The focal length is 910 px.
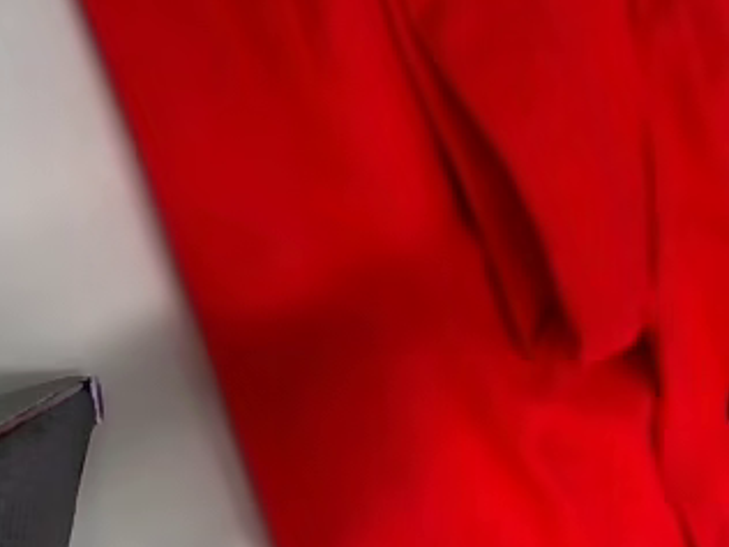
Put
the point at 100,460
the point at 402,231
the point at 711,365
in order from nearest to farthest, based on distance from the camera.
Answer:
the point at 100,460, the point at 402,231, the point at 711,365

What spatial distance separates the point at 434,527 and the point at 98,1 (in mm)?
85

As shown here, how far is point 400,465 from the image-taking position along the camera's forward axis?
0.130 m

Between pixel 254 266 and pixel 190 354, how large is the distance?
0.54 inches

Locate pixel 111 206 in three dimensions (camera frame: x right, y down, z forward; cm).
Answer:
(-3.0, -0.8, 10.7)

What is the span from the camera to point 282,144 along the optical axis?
0.119 metres

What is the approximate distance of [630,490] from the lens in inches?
7.04

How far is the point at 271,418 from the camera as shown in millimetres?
117

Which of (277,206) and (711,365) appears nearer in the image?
(277,206)

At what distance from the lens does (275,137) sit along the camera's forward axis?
118 millimetres

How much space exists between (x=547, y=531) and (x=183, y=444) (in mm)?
75

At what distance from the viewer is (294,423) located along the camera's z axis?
119mm

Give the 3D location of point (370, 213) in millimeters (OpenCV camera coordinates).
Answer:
(1, -8, 129)

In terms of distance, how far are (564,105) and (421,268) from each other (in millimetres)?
43

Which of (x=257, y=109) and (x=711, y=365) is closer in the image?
(x=257, y=109)

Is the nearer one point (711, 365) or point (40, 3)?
point (40, 3)

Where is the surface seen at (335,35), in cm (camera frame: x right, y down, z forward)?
(-0.4, -3.2, 12.5)

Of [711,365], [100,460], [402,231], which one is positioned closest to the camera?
[100,460]

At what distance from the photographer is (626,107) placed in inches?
7.14

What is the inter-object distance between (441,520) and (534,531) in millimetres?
26

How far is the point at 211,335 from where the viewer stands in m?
0.113

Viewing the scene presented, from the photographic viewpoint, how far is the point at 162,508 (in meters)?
0.107

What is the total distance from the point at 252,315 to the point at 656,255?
0.344 feet
